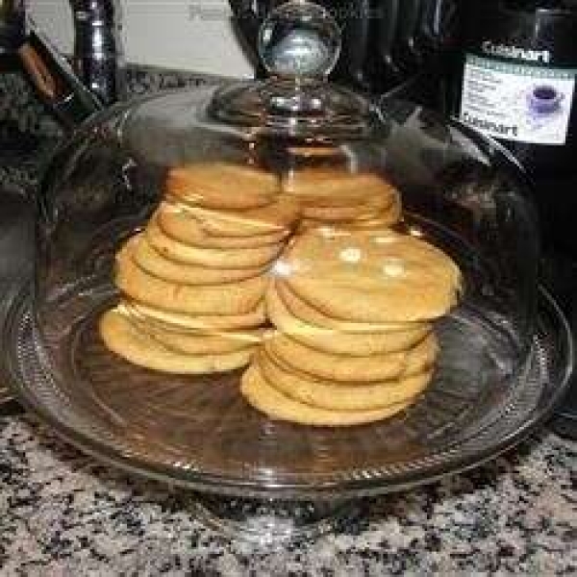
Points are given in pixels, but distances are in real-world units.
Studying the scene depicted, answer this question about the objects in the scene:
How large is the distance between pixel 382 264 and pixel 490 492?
0.16 m

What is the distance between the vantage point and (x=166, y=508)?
603 millimetres

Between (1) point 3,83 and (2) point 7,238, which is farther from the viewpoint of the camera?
(1) point 3,83

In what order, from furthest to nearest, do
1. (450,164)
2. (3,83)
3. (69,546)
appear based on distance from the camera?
(3,83), (450,164), (69,546)

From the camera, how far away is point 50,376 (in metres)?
0.60

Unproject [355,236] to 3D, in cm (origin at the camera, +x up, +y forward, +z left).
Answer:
(3, 64, -4)

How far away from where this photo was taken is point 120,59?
35.5 inches

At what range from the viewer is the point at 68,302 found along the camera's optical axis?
0.72 meters

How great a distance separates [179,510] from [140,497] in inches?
1.0

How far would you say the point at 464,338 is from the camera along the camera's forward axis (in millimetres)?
695

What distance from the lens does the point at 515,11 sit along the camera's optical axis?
0.66 meters

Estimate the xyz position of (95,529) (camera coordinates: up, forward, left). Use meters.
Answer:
(-0.14, 0.58, 0.11)

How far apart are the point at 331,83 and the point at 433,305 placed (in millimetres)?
209

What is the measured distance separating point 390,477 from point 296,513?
11cm

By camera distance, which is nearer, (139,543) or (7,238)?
(139,543)

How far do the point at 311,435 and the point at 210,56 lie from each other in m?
0.55

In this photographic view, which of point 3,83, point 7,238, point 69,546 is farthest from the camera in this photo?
point 3,83

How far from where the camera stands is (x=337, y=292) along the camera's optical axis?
59 cm

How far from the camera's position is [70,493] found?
612mm

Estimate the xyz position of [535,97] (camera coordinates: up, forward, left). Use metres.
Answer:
(0.13, 0.67, -0.17)

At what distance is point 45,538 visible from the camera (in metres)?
0.57

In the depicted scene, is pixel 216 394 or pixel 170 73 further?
pixel 170 73

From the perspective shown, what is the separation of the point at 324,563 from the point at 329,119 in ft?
0.90
